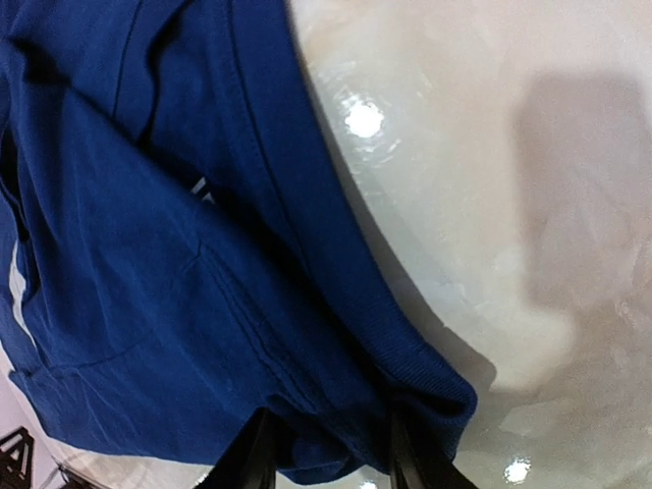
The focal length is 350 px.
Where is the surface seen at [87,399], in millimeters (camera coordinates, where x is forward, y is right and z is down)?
(176, -160, 104)

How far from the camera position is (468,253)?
76 mm

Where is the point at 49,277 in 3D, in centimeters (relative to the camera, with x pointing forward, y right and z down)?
(14.8, -15.3, 1.9)

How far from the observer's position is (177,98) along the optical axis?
0.308 feet

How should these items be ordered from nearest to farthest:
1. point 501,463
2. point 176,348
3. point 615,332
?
point 615,332
point 501,463
point 176,348

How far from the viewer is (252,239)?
9.2cm

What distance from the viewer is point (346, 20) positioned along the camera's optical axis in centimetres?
7.2

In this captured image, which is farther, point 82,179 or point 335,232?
point 82,179

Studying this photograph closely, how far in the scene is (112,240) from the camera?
0.120 metres

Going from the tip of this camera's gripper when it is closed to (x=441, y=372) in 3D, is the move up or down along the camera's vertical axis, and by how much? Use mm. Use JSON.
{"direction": "up", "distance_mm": 20}

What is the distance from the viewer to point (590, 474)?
74mm

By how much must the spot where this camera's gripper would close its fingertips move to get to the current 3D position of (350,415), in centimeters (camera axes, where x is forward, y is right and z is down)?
(-0.5, 0.5, -0.5)

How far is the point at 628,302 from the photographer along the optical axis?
62mm

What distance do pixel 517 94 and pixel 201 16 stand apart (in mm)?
87

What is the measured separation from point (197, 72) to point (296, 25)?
3.3cm

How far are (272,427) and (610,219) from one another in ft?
0.314

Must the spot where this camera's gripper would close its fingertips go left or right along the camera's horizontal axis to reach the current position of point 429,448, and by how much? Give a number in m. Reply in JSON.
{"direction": "right", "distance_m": 0.021}

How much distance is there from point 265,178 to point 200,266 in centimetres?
3.8

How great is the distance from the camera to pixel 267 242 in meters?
0.091

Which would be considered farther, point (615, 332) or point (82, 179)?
point (82, 179)

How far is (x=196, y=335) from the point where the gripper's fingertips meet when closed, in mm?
54

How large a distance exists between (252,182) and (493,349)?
0.076 m

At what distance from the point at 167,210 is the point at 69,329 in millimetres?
118

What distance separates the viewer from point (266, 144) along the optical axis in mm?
85

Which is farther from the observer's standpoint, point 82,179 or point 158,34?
point 82,179

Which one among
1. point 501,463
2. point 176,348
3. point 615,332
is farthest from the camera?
point 176,348

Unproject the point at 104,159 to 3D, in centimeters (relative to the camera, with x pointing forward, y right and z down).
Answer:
(11.1, -8.5, -3.2)
